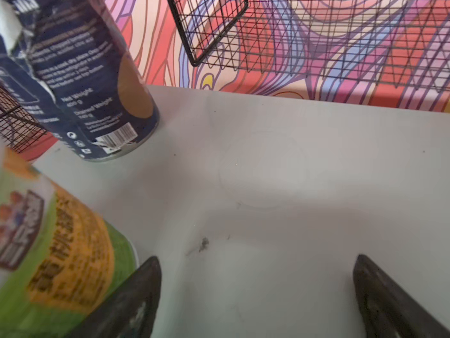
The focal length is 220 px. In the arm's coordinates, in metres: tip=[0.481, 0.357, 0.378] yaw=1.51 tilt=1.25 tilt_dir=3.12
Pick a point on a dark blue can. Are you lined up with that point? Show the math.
Dark blue can: at (38, 29)
Spot straight below the gripper: (254, 277)
Offset right in the picture ~ -0.095 m
Offset up in the picture ~ 0.084 m
Picture right, in the arm's axes = (cos(yaw), sin(yaw)) = (cos(1.51), sin(1.51)) = (0.061, 0.998)
Picture up, in the arm's axes = (-sin(yaw), cos(yaw)) = (-0.998, 0.061)
Move = offset right * picture right + offset up * picture up = -0.095 * (0.061, 0.998) + 0.084 * (-0.998, 0.061) = (-0.090, -0.090) m
Target = tip + move = (0.481, 0.357) + (-0.090, -0.090) = (0.391, 0.267) m
Length of the move = sqrt((-0.090)**2 + (-0.090)**2) = 0.127 m
Lined up (within 0.02 m)? 0.127 >= 0.02, so no
